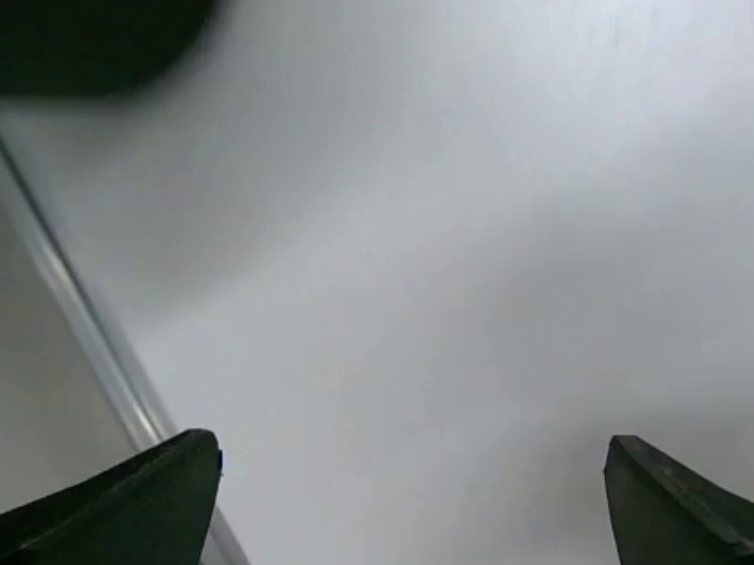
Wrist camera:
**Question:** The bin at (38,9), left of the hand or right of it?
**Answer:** left

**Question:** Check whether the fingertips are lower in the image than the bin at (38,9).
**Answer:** yes

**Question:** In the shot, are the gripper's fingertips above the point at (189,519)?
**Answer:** yes

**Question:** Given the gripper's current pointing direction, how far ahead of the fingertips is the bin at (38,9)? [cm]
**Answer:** 14.8 centimetres

